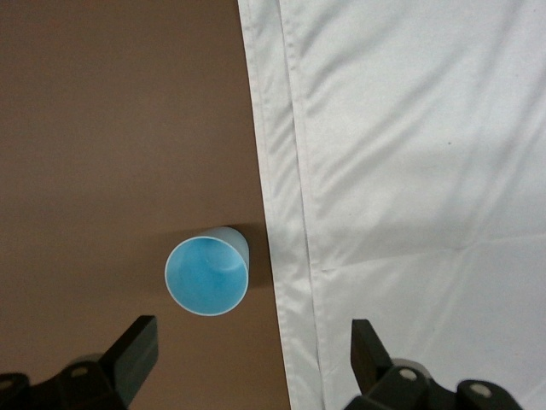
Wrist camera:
Prompt: How far in the gripper's pointing direction does the blue cup located at (206, 275) lie beyond the fingertips, in centimetres? Roughly is fine. Don't use digits.
Response: Twenty centimetres.

Prompt: Estimate how much forward motion is left before the fingertips draw even with the cloth located at (409, 171). Answer in centimetres. Roughly is fine. Don't use digits.
Response: Twenty centimetres.

Prompt: How far does the cloth located at (409, 171) sit to either side of the jaws, in centimetres? Roughly is fine. Don't use digits.
Response: Right fifteen centimetres.

Prompt: How much do I need to move up or down, in my own frame, to center the gripper on the cloth located at (409, 171), in centimetres? Roughly is fine. Don't use digits.
Response: Up nine centimetres.

Prompt: Is the blue cup located at (206, 275) further left than the gripper is?
Response: Yep.

